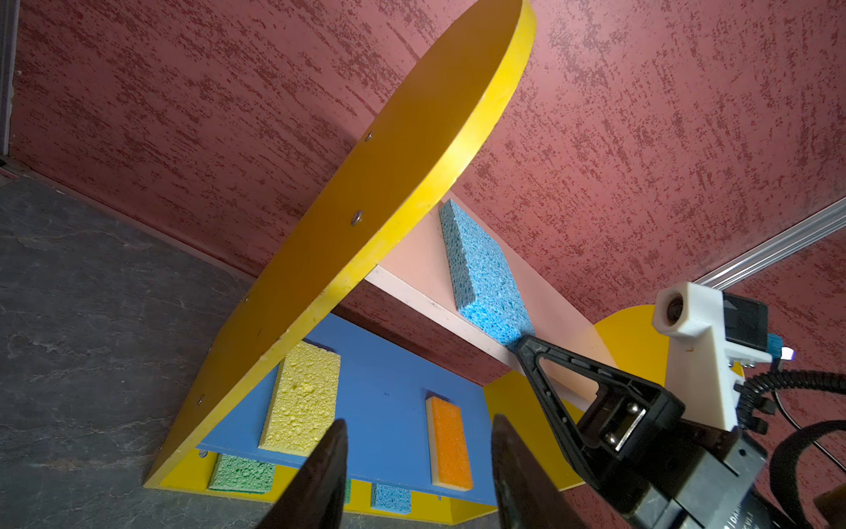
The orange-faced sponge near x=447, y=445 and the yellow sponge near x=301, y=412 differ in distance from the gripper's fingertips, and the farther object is the orange-faced sponge.
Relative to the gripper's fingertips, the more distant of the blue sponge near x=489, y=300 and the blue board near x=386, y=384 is the blue board.
